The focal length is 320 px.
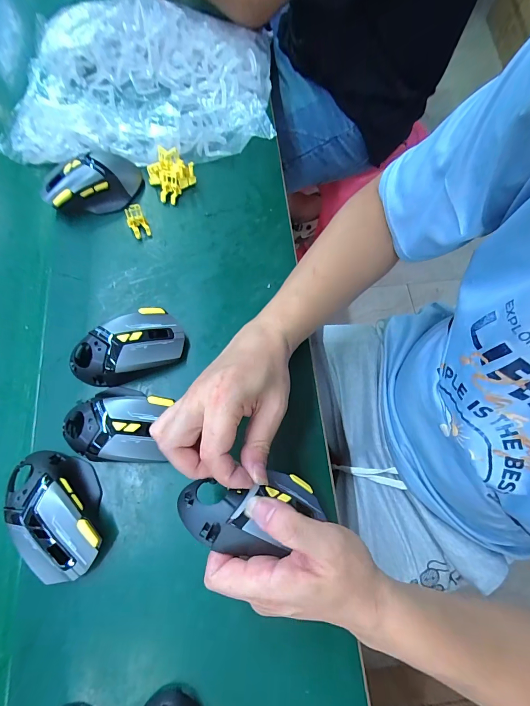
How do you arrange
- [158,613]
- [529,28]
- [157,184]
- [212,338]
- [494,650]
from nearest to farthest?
1. [494,650]
2. [158,613]
3. [212,338]
4. [157,184]
5. [529,28]

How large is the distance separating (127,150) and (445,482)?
0.585 metres

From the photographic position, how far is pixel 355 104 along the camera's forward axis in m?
0.648

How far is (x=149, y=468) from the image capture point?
311 millimetres

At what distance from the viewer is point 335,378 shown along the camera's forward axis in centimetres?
46.6

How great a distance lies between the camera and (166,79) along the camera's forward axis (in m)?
0.519

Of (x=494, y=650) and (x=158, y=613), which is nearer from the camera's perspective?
(x=494, y=650)

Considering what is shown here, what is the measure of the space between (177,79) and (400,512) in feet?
2.304

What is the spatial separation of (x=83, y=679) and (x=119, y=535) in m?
0.108

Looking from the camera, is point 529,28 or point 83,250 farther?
point 529,28

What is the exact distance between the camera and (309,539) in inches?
7.72

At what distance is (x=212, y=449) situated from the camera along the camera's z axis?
8.56 inches

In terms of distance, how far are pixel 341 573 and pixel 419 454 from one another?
0.223 meters

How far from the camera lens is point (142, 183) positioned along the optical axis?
17.72 inches

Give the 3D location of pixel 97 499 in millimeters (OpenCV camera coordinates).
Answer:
(-163, 144, 297)

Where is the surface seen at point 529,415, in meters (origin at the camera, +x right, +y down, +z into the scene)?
(0.217, 0.053, 0.263)

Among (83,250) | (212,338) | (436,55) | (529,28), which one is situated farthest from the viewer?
(529,28)

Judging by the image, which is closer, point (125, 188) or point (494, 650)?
point (494, 650)

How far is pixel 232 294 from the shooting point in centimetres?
39.2

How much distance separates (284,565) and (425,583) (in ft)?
0.929

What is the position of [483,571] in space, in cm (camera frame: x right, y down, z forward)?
(25.7, 25.9, 36.2)

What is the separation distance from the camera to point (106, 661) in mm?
248

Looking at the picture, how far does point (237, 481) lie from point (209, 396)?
0.065m
